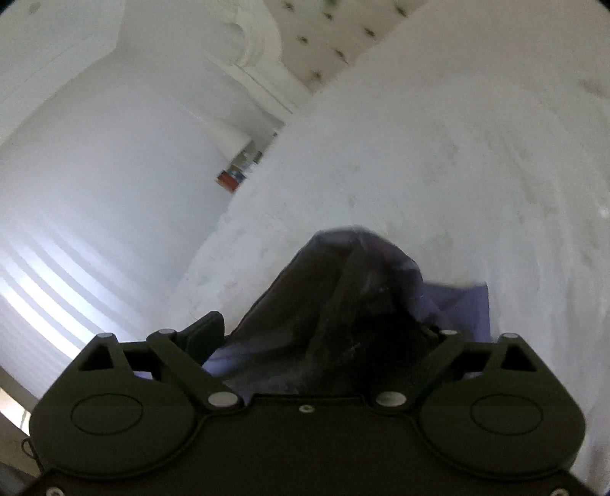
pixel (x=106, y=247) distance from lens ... 116.8 cm
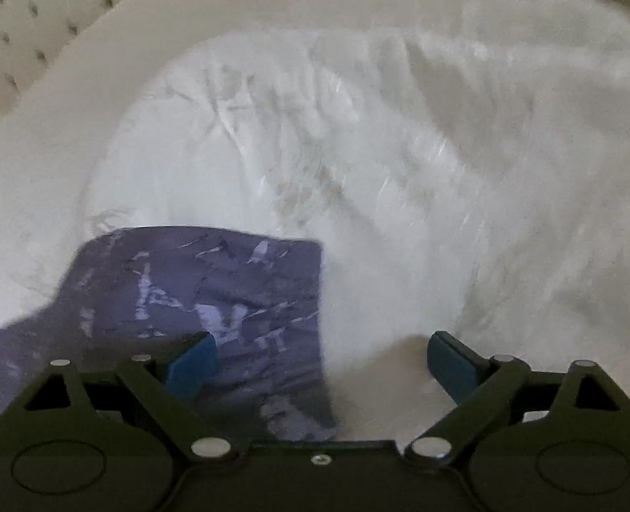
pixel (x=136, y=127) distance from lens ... 23.8 cm
